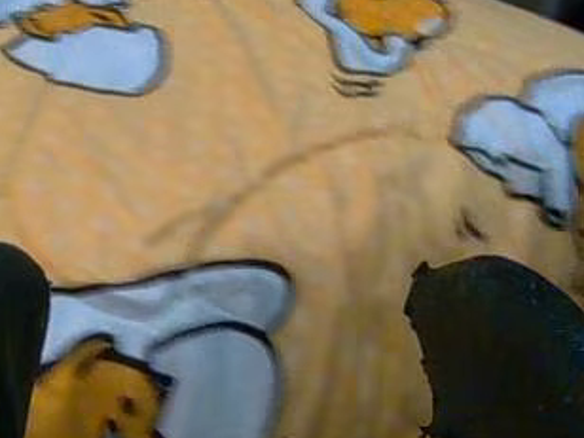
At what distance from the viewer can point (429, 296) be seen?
0.334 ft

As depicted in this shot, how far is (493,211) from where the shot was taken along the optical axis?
560mm

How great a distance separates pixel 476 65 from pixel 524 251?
16.6 cm

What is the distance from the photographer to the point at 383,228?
0.506m

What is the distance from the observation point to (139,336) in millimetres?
410

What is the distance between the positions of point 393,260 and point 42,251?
0.724 ft

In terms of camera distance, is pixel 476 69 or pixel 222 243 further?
pixel 476 69

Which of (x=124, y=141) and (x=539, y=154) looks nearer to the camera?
(x=124, y=141)

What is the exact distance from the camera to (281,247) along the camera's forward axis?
46.5 cm

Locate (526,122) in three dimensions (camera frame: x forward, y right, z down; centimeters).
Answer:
(60.7, 17.2, -7.2)

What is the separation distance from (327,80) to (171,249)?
0.709ft

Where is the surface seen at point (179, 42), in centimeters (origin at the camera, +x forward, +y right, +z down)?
(61.3, -9.1, -14.1)

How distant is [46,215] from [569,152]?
0.392 meters

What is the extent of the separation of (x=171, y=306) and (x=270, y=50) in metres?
0.270

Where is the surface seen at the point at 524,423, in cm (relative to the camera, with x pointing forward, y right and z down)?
(7.8, 2.2, 2.0)

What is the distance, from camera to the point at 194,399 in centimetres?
42.4

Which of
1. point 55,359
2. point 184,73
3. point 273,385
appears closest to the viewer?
point 55,359

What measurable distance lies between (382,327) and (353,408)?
0.180 feet

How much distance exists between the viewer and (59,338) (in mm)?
387

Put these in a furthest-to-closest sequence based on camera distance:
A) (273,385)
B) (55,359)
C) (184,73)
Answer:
(184,73)
(273,385)
(55,359)

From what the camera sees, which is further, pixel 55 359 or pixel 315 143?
pixel 315 143

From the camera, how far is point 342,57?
618 mm

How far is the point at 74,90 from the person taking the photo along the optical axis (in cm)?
53.6
